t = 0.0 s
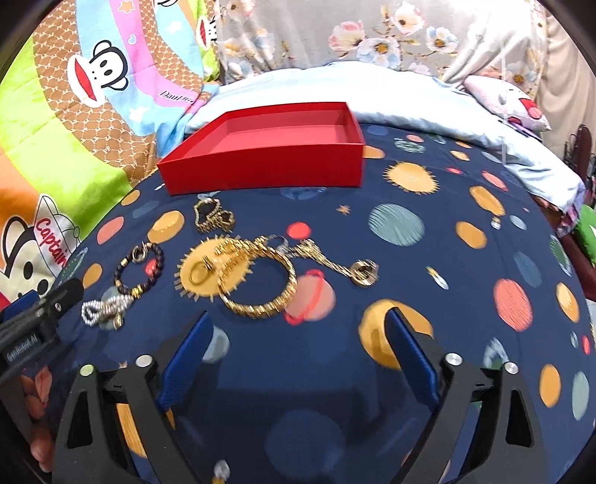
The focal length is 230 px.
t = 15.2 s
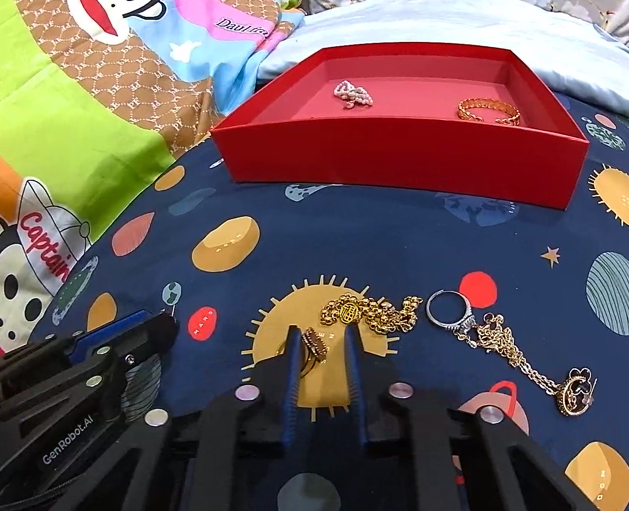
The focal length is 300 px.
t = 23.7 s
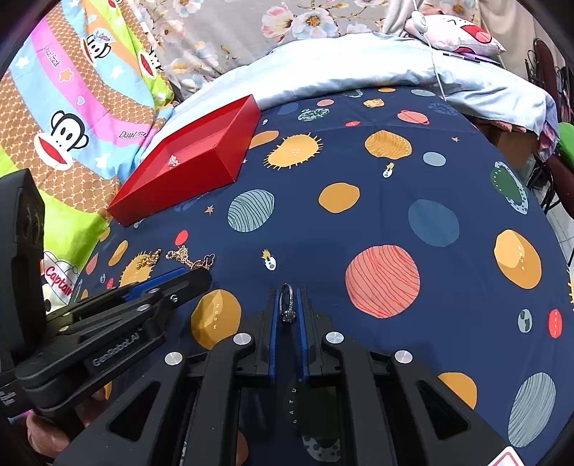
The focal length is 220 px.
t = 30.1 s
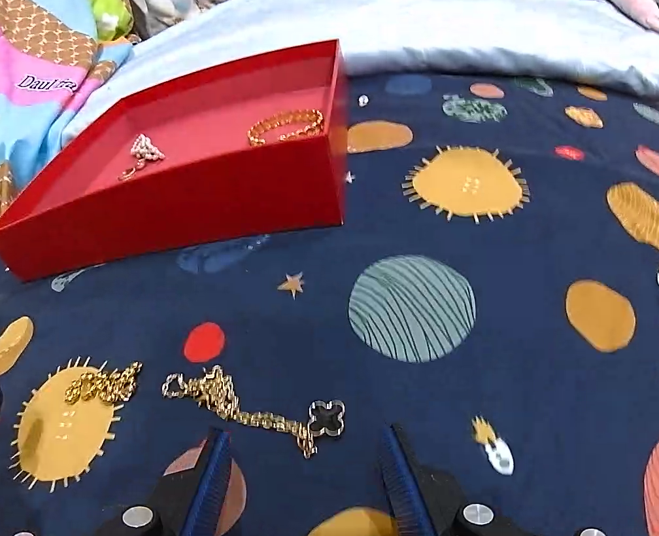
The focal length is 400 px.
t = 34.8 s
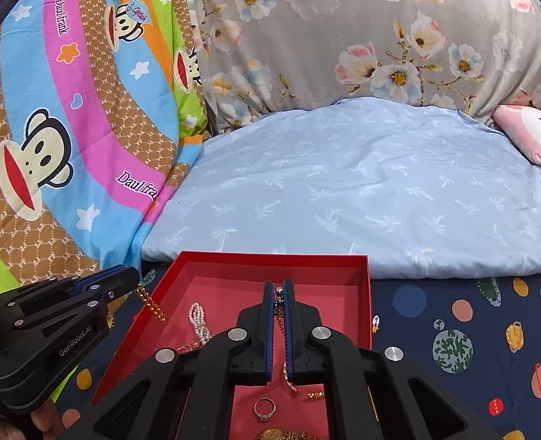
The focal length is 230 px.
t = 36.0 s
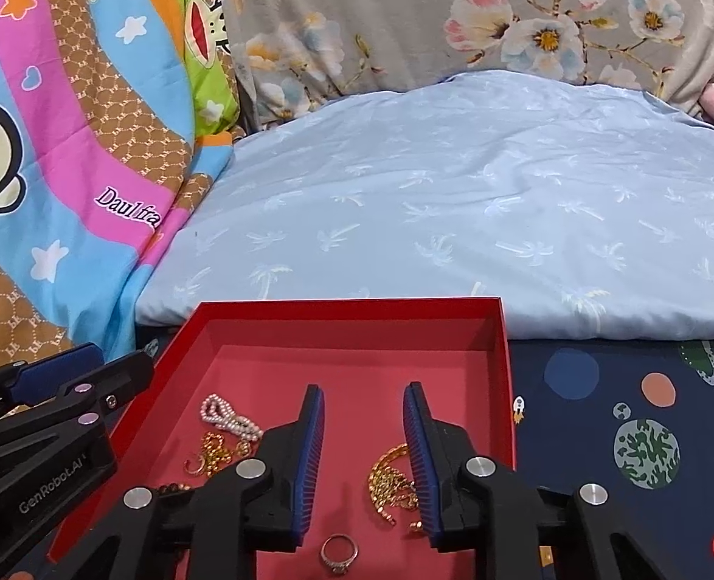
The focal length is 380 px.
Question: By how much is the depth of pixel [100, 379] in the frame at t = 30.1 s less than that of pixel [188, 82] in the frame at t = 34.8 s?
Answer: 56.3cm

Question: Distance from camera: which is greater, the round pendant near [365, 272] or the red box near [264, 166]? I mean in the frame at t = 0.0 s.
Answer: the red box

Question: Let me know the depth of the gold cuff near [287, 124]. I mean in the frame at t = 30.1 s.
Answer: roughly 31.0cm

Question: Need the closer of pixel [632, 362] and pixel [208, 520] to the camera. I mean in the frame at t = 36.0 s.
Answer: pixel [208, 520]

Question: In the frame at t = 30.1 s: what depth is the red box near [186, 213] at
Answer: roughly 19.4cm

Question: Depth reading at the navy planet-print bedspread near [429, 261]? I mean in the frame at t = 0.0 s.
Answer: roughly 16.3cm

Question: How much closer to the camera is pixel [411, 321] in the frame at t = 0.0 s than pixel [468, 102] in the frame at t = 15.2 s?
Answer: 9.8cm

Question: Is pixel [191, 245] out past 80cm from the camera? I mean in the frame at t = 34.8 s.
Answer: no

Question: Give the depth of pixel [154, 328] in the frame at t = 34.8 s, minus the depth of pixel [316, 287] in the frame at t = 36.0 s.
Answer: -7.4cm

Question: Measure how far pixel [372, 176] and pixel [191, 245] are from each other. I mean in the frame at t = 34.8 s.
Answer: roughly 33.2cm

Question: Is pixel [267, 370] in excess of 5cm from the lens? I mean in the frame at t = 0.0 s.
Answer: yes

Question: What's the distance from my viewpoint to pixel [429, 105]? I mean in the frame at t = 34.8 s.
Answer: roughly 71.0cm

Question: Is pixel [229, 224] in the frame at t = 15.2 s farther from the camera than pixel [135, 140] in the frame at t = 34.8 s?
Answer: no

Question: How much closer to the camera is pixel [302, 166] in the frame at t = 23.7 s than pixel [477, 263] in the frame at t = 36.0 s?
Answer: 7.6cm

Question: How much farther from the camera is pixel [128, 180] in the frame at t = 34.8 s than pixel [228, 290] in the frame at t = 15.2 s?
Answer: 28.8cm

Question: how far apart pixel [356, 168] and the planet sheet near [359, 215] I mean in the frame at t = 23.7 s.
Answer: roughly 6.0cm

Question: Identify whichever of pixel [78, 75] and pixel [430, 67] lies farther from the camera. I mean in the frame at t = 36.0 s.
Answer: pixel [430, 67]

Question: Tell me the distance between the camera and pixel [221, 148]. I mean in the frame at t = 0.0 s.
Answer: roughly 36.3cm

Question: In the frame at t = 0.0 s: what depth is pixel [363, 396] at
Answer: roughly 10.3cm

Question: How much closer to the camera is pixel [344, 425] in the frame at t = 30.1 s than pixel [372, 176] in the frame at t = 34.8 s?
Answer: 26.9cm

